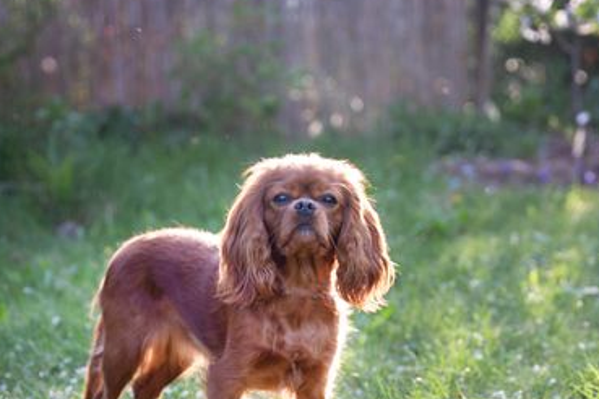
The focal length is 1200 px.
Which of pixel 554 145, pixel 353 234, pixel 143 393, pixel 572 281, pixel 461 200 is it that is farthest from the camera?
pixel 554 145

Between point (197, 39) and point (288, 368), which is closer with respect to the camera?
point (288, 368)

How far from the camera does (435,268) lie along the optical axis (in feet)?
18.8

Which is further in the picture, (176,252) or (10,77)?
(10,77)

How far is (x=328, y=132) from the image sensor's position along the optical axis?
27.7ft

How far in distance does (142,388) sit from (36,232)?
230cm

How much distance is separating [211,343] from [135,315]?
1.08 ft

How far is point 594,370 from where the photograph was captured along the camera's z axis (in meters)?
4.09

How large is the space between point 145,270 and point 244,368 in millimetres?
617

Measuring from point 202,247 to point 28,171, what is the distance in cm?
315

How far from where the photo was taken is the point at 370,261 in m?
3.65

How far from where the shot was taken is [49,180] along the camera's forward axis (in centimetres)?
654

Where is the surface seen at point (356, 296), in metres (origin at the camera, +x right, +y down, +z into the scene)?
(0.17, 0.30, 3.67)

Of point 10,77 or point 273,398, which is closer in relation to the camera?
point 273,398

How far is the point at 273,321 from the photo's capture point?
11.7 ft

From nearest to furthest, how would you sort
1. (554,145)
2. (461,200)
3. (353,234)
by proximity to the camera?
1. (353,234)
2. (461,200)
3. (554,145)

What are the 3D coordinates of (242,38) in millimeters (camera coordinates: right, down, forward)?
(-396, -1126, 8404)

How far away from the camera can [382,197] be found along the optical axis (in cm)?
695

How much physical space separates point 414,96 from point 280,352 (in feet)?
19.7

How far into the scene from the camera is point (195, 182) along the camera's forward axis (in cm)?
697

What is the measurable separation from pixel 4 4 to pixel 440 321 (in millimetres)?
3887

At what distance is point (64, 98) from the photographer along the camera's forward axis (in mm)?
7715

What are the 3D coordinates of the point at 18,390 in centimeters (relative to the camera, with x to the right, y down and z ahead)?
(-103, 70, 440)
